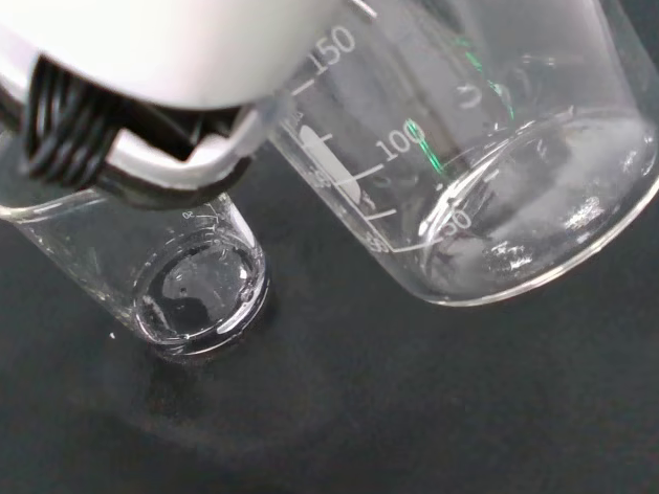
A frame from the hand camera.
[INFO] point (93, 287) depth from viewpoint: 22.6 centimetres
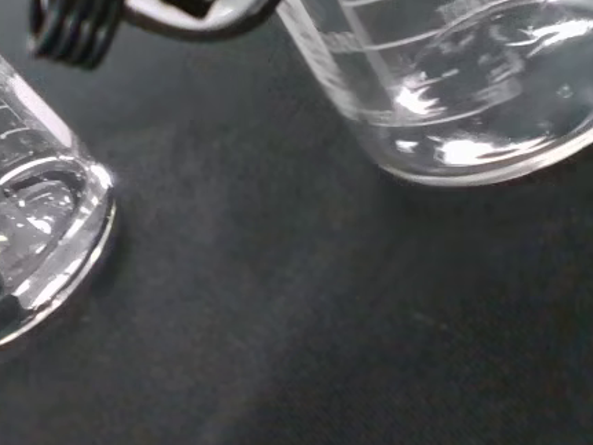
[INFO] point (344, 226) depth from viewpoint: 17.3 centimetres
